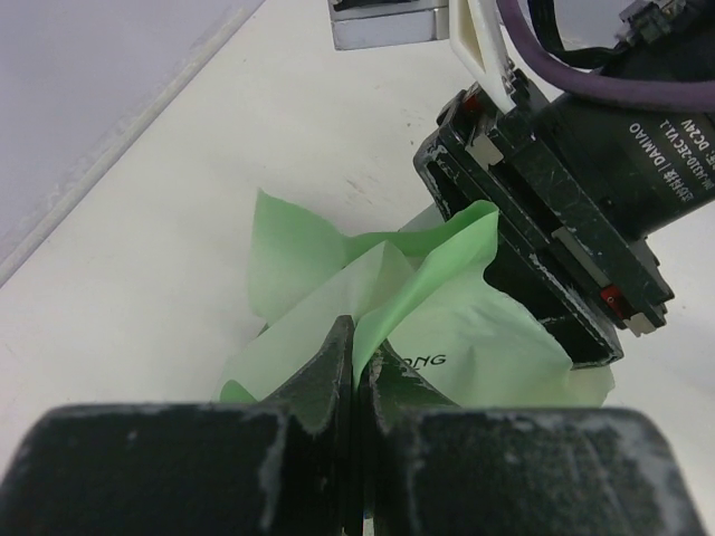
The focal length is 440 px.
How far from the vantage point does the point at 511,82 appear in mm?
139

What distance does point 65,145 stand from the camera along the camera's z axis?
0.404 m

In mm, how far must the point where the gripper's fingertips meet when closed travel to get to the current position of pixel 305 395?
68

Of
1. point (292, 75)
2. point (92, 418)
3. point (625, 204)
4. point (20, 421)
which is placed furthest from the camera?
point (292, 75)

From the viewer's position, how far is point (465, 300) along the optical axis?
17.4 centimetres

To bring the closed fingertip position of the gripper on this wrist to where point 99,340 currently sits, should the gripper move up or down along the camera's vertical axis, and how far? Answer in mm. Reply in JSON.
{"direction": "down", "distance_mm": 47}

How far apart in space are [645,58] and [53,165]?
0.465 meters

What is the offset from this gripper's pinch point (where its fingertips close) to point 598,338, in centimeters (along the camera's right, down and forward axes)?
(8.5, 0.6, 0.4)

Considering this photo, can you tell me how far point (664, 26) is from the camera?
0.398 feet

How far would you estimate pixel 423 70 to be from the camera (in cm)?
49.0

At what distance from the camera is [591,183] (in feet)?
0.448

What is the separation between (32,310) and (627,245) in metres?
0.476

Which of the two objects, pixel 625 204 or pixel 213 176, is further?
pixel 213 176

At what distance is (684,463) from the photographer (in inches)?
13.82

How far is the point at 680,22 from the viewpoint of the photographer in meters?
0.119

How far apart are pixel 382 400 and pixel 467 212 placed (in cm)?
8.4

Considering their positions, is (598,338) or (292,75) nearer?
(598,338)

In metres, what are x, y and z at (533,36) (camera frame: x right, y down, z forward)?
(0.055, -0.075, 0.141)

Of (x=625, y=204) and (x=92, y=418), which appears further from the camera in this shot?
(x=625, y=204)

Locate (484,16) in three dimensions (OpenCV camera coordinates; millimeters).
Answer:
(36, -76, 130)

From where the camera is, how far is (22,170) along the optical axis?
14.98 inches

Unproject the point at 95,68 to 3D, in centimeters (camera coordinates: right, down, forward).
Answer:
(-24.4, -18.1, 39.2)

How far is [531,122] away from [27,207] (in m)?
0.452

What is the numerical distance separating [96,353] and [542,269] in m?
0.393

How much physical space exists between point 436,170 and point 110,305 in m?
0.375

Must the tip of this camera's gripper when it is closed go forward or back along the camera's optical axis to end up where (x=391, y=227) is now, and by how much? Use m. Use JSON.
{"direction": "forward", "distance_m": 0.277}

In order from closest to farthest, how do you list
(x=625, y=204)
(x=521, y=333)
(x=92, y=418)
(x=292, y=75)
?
(x=92, y=418) < (x=625, y=204) < (x=521, y=333) < (x=292, y=75)
